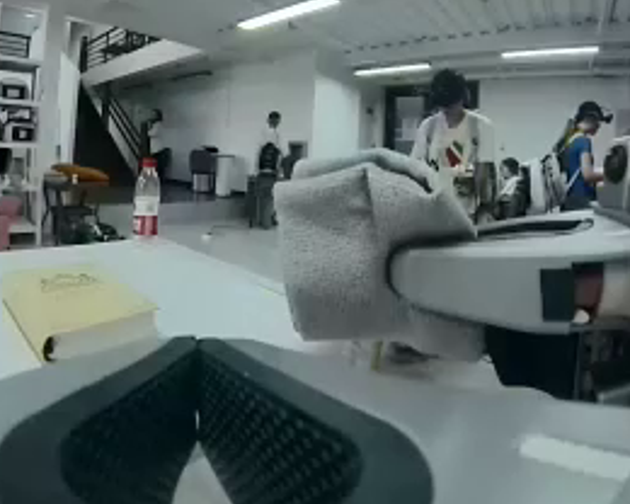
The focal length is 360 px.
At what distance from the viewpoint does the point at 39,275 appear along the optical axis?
18.94 inches

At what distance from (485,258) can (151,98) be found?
6647 millimetres

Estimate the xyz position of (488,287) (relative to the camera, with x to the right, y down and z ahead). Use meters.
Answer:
(0.067, 0.015, 0.148)

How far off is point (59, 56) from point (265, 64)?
3271 millimetres

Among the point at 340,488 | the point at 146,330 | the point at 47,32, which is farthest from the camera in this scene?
the point at 47,32

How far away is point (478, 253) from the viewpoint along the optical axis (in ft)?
0.489

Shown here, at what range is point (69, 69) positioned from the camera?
4.483 m

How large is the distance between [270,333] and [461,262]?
0.453 metres

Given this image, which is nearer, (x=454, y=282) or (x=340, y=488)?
(x=340, y=488)

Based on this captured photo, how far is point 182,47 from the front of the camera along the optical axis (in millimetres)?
4725

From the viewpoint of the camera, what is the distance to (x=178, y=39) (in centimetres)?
427.1

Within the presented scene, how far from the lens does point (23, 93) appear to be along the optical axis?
2.674 meters

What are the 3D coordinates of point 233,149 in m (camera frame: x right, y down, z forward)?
(-1.277, -1.665, 5.716)

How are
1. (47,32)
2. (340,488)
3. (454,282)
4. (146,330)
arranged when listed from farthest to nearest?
1. (47,32)
2. (146,330)
3. (454,282)
4. (340,488)

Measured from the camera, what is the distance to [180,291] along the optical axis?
0.658m

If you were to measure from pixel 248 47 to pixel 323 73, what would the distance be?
1.273 m

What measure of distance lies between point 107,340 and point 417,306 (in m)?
0.405

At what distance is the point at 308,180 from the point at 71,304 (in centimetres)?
42.2

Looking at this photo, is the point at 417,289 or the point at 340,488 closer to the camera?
the point at 340,488

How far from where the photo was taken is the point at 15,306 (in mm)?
408

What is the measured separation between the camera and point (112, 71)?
4.791 meters

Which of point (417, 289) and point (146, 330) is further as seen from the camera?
point (146, 330)

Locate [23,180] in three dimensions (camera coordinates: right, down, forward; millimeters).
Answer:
(-2917, -608, 2877)
